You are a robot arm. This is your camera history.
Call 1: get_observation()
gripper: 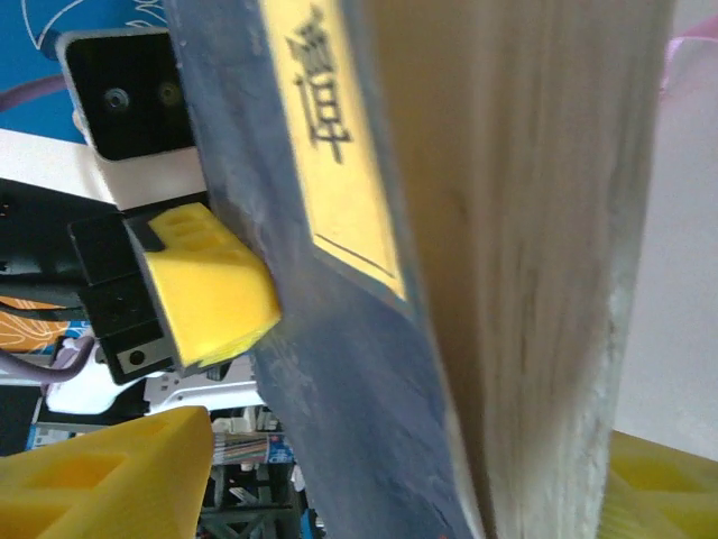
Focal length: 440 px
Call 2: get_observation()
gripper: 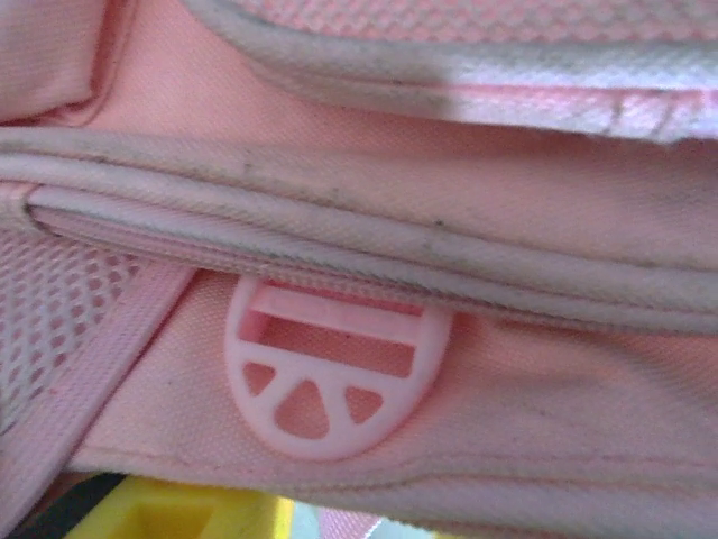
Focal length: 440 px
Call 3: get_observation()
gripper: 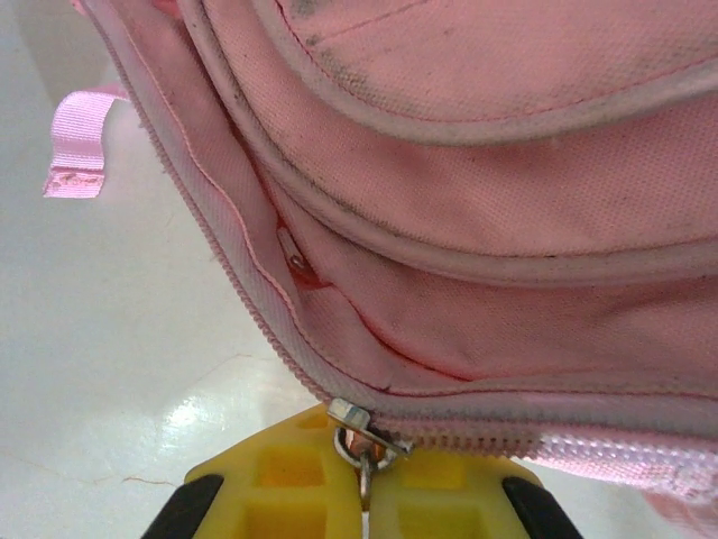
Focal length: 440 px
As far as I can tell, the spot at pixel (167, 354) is two hundred eleven millimetres from the camera.
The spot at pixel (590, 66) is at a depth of sixty-nine millimetres.
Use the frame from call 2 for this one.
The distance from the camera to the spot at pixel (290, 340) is seventy-three millimetres.
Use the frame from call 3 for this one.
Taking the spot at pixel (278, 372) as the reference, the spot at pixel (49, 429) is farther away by forty-six millimetres.
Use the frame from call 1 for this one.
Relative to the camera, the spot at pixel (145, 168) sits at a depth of one hundred sixty-seven millimetres.
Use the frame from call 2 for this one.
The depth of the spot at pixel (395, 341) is sixty-eight millimetres.
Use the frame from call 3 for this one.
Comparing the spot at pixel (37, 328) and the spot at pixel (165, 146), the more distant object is the spot at pixel (37, 328).
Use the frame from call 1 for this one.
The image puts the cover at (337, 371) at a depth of eighty-five millimetres.
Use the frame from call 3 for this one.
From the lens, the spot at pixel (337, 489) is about sixty-two millimetres away.
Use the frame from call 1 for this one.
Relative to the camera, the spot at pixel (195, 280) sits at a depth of one hundred seventeen millimetres.
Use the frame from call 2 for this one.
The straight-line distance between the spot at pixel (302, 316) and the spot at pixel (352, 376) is thirteen millimetres.
